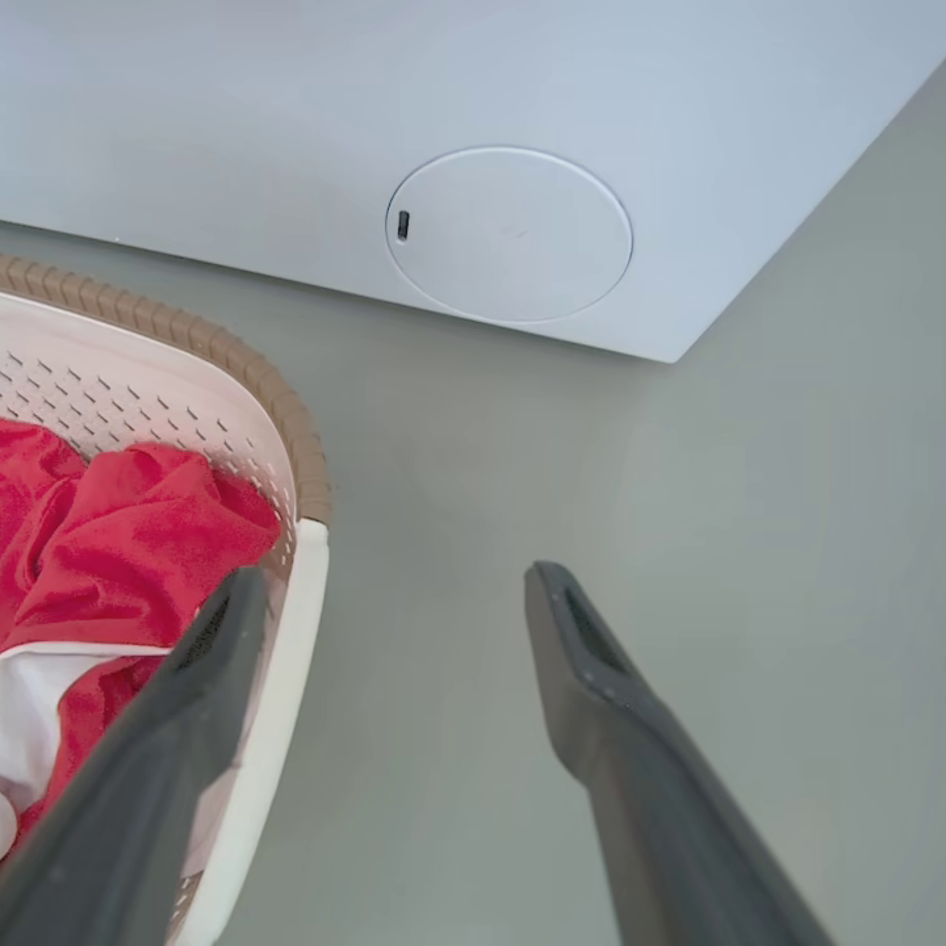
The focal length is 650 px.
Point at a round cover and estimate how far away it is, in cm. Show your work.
Location: (509, 234)
Endpoints: (391, 224), (632, 248)
Apparent size = sqrt((632 - 391)^2 + (248 - 224)^2) = 242 px
True size ≈ 10.6 cm
Depth = focal length * true size / apparent size = 650 * 10.6 / 242 = 28.5 cm
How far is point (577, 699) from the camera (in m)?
0.082
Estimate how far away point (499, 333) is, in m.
0.360
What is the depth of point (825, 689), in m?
0.301
